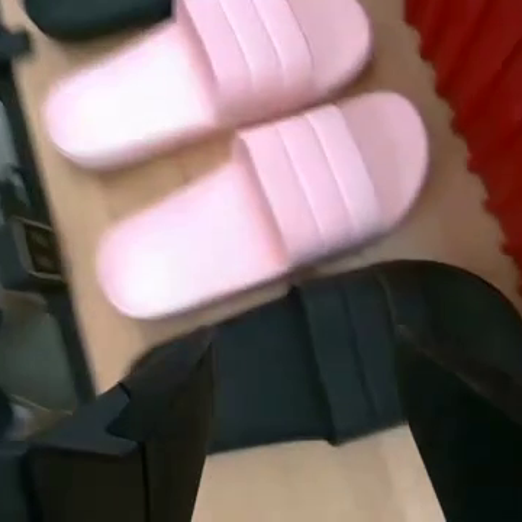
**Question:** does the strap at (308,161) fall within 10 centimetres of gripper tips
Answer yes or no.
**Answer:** No

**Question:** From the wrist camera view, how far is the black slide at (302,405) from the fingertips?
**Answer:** The black slide at (302,405) is 21.2 centimetres away.

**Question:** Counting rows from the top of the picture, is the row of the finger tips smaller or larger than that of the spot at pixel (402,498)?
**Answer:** The row number is smaller for the finger tips.

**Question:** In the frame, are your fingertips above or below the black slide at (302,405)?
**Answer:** The fingertips appear above the black slide at (302,405) in the frame.

